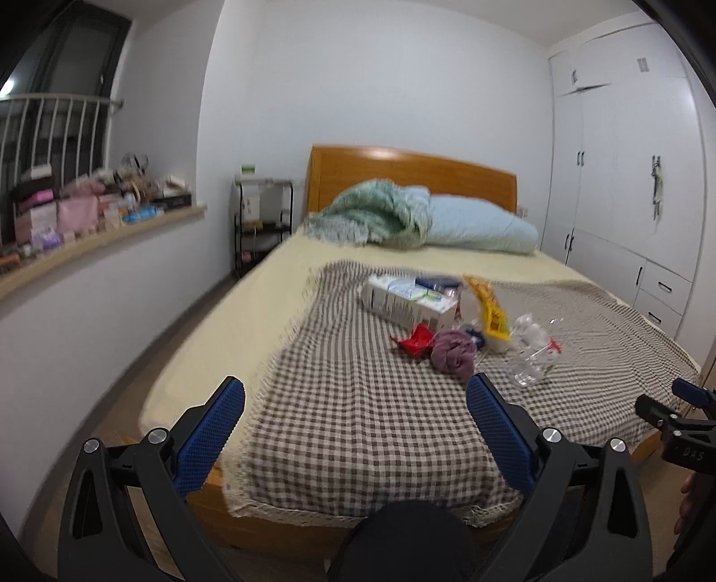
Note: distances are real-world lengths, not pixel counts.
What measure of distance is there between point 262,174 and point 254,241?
565 millimetres

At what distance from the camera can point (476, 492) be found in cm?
25.2

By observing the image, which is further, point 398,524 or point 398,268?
point 398,268

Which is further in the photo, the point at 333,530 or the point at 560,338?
the point at 560,338

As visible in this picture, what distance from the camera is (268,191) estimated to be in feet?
6.001

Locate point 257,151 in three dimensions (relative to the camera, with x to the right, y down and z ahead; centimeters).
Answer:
(-76.3, -117.4, 182.7)

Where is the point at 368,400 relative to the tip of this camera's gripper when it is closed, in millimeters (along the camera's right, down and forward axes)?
(17, 95, 216)

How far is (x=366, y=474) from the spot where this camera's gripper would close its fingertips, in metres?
0.188

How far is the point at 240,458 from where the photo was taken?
25.6 cm

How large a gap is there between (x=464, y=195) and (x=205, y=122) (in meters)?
1.909

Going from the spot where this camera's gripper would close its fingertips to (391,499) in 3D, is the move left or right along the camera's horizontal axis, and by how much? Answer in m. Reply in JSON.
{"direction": "right", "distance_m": 0.039}

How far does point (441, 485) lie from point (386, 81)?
238.7 centimetres

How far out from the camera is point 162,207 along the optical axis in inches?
41.04

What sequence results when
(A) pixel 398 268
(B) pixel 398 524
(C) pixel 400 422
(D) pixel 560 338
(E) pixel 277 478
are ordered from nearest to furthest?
(B) pixel 398 524 → (E) pixel 277 478 → (C) pixel 400 422 → (D) pixel 560 338 → (A) pixel 398 268

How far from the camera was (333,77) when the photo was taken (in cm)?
161.8

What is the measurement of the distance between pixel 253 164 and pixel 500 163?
203.1cm

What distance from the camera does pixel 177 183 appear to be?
3.820 feet

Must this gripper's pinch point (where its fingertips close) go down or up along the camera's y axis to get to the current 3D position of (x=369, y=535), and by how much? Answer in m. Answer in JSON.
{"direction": "down", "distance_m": 0.152}

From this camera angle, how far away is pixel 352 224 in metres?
1.263

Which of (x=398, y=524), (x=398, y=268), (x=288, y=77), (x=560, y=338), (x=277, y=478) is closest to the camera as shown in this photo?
(x=398, y=524)

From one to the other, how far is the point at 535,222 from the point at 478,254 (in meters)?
1.317

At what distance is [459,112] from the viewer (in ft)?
5.690

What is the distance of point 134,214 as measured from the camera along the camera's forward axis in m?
0.846

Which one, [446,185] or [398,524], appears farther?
[446,185]

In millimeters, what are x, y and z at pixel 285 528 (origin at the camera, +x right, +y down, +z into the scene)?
(-89, 289, 256)

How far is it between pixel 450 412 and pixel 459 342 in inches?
4.93

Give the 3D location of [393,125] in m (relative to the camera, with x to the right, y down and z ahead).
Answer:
(0.294, -1.358, 1.798)
